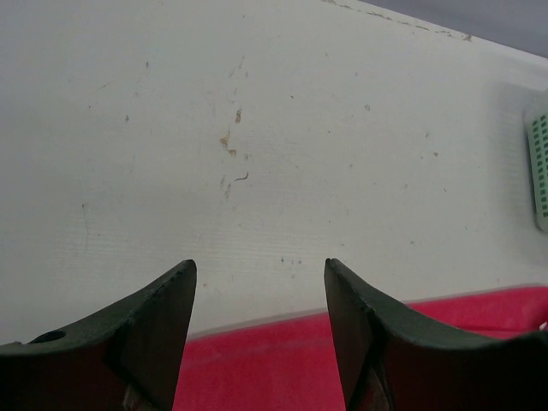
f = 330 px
**Question:** What depth would a depth sensor at the camera report for the point at x=138, y=191?
a) 300 millimetres b) 502 millimetres c) 107 millimetres d) 179 millimetres
**Answer:** a)

**Question:** Does the point at x=311, y=23 sit beyond the 800 millimetres mark from the camera?
a) No b) Yes
**Answer:** a)

**Question:** How far off is the point at x=247, y=175 from whoever took this picture?
a) 336 millimetres b) 202 millimetres
**Answer:** a)

**Question:** Find the distance between the point at x=156, y=23 and the camera.
a) 342 millimetres b) 681 millimetres c) 1357 millimetres
**Answer:** a)

**Question:** How much more distant than the point at x=271, y=389 is the point at x=397, y=156?
a) 110 millimetres b) 209 millimetres
**Answer:** a)

**Question:** For this image, determine the depth of the point at x=334, y=209.
a) 359 millimetres b) 179 millimetres c) 719 millimetres
**Answer:** a)

